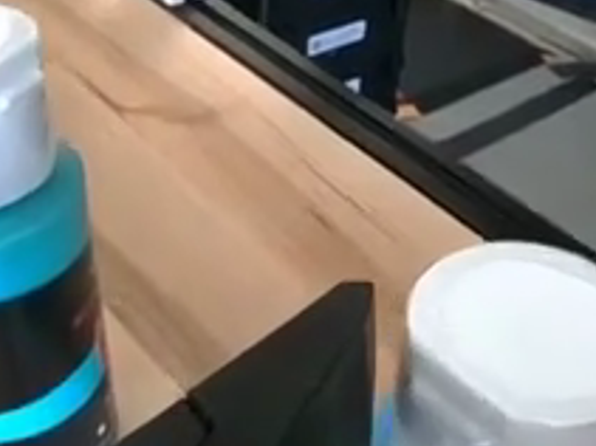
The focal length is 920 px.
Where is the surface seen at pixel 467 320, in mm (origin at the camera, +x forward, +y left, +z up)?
(95, -18, -10)

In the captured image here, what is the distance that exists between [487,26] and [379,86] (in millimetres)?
1711

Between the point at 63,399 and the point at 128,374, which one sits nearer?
the point at 63,399

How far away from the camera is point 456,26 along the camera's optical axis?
220.4 cm

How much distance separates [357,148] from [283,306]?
0.247 ft

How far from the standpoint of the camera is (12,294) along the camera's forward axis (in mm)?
146

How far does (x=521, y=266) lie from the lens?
99 millimetres

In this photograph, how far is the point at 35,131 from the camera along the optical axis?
0.461ft

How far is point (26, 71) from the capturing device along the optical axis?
0.136 meters

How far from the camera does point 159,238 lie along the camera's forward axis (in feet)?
0.836

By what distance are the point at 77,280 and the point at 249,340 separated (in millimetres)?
77

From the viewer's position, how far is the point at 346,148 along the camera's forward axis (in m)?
0.290

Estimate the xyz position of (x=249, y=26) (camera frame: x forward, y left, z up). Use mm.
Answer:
(351, 17, 75)

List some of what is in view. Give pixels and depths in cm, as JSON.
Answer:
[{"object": "white cap", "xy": [507, 419], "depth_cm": 8.9}]

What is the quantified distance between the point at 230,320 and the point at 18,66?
109mm

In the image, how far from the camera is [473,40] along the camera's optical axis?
214.3cm

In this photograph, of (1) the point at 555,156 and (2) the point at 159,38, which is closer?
(2) the point at 159,38

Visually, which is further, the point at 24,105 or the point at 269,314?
the point at 269,314
